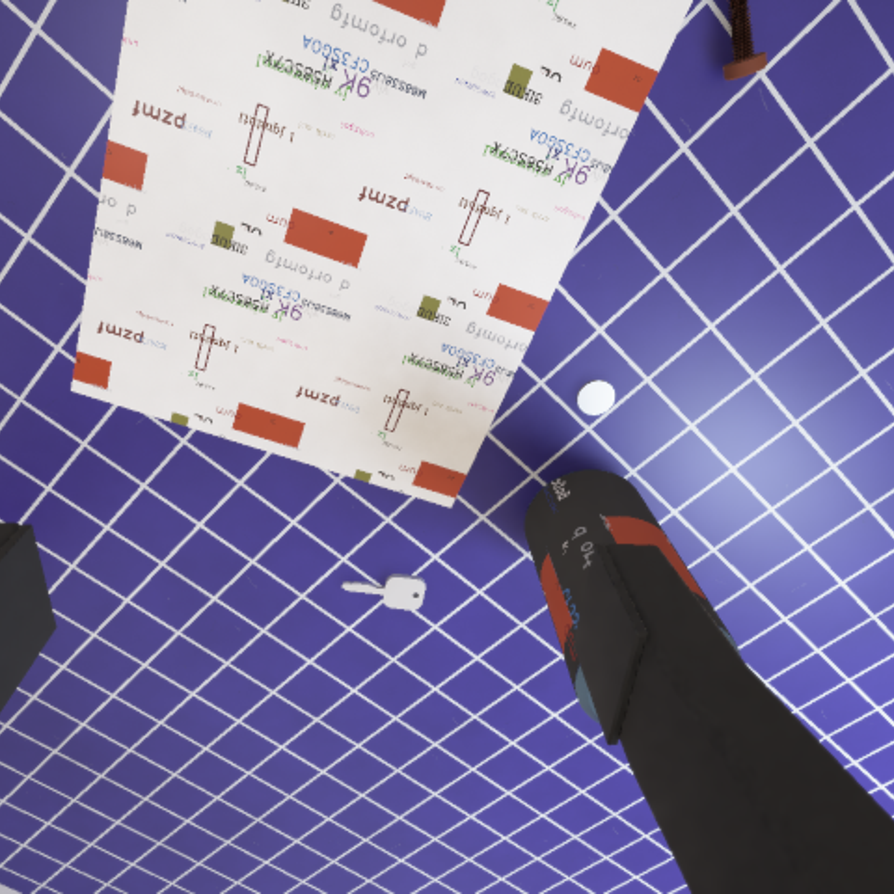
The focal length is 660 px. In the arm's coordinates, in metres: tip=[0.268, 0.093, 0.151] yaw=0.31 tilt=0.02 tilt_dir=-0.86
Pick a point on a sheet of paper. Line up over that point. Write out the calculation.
Sheet of paper: at (351, 215)
Where the gripper would land: (362, 270)
Error right in the picture ≈ -0.006 m
Error up in the picture ≈ 0.025 m
Picture right, in the arm's axes = (cos(yaw), sin(yaw)) = (cos(0.31), sin(0.31)) = (0.952, 0.305)
Picture up, in the arm's axes = (-sin(yaw), cos(yaw)) = (-0.305, 0.952)
Move = error right × picture right + error up × picture up = -0.006 × (0.952, 0.305) + 0.025 × (-0.305, 0.952) = (-0.013, 0.022) m
Target = tip + move = (0.268, 0.093) + (-0.013, 0.022) = (0.255, 0.115) m
Distance to move = √((-0.013)² + 0.022²) = 0.026 m
Lined up to begin with (within 0.02 m)? 0.026 ≥ 0.02, so no
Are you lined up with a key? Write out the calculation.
Key: at (393, 591)
Where the gripper would land: (362, 270)
Error right in the picture ≈ 0.023 m
Error up in the picture ≈ -0.187 m
Picture right, in the arm's axes = (cos(yaw), sin(yaw)) = (cos(0.31), sin(0.31)) = (0.952, 0.305)
Picture up, in the arm's axes = (-sin(yaw), cos(yaw)) = (-0.305, 0.952)
Move = error right × picture right + error up × picture up = 0.023 × (0.952, 0.305) + (-0.187) × (-0.305, 0.952) = (0.079, -0.171) m
Target = tip + move = (0.268, 0.093) + (0.079, -0.171) = (0.347, -0.078) m
Distance to move = √(0.079² + (-0.171)²) = 0.188 m
Lined up (within 0.02 m)? 0.188 ≥ 0.02, so no
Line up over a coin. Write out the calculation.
Coin: at (595, 397)
Where the gripper would land: (362, 270)
Error right in the picture ≈ 0.120 m
Error up in the picture ≈ -0.059 m
Picture right, in the arm's axes = (cos(yaw), sin(yaw)) = (cos(0.31), sin(0.31)) = (0.952, 0.305)
Picture up, in the arm's axes = (-sin(yaw), cos(yaw)) = (-0.305, 0.952)
Move = error right × picture right + error up × picture up = 0.120 × (0.952, 0.305) + (-0.059) × (-0.305, 0.952) = (0.132, -0.020) m
Target = tip + move = (0.268, 0.093) + (0.132, -0.020) = (0.400, 0.073) m
Distance to move = √(0.132² + (-0.020)²) = 0.134 m
Lined up to begin with (within 0.02 m)? 0.134 ≥ 0.02, so no
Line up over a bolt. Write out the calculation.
Bolt: at (742, 43)
Where the gripper would land: (362, 270)
Error right in the picture ≈ 0.147 m
Error up in the picture ≈ 0.096 m
Picture right, in the arm's axes = (cos(yaw), sin(yaw)) = (cos(0.31), sin(0.31)) = (0.952, 0.305)
Picture up, in the arm's axes = (-sin(yaw), cos(yaw)) = (-0.305, 0.952)
Move = error right × picture right + error up × picture up = 0.147 × (0.952, 0.305) + 0.096 × (-0.305, 0.952) = (0.111, 0.136) m
Target = tip + move = (0.268, 0.093) + (0.111, 0.136) = (0.379, 0.229) m
Distance to move = √(0.111² + 0.136²) = 0.176 m
Lined up to begin with (within 0.02 m)? 0.176 ≥ 0.02, so no
